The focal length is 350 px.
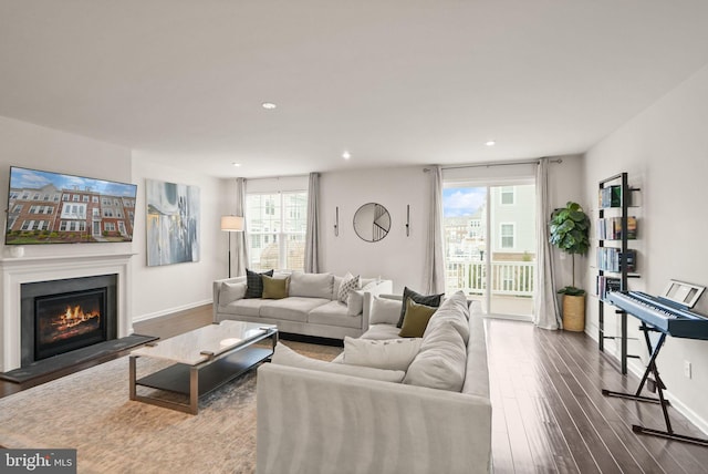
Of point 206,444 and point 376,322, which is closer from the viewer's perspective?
point 206,444

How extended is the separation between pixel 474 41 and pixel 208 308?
6146 mm

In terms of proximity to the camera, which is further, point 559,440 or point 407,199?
point 407,199

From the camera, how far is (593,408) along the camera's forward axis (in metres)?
2.84

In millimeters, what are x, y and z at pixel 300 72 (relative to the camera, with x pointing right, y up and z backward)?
(-399, 1221, -2611)

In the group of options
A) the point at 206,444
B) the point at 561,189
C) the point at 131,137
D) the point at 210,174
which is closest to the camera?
the point at 206,444

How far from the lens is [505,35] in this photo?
2133 millimetres

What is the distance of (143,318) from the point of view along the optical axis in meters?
5.67

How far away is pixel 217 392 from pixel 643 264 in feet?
13.8

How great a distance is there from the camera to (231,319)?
192 inches

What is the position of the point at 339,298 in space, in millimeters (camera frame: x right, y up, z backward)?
(-205, -842, -4820)

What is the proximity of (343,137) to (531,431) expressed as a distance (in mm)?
3483

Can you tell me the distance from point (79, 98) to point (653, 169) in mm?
5247

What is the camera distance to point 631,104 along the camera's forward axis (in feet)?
10.7

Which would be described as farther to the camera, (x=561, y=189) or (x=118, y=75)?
(x=561, y=189)

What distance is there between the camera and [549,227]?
5371 mm

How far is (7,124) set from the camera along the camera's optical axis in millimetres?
3670

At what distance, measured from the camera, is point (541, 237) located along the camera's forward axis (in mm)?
5418

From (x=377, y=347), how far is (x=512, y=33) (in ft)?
6.62

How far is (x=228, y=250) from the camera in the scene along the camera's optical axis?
24.5ft

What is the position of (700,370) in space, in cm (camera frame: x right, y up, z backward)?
(255, -98, -258)

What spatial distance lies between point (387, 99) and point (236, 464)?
296 centimetres

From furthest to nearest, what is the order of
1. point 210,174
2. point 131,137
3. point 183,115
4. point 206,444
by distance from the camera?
point 210,174 > point 131,137 > point 183,115 > point 206,444
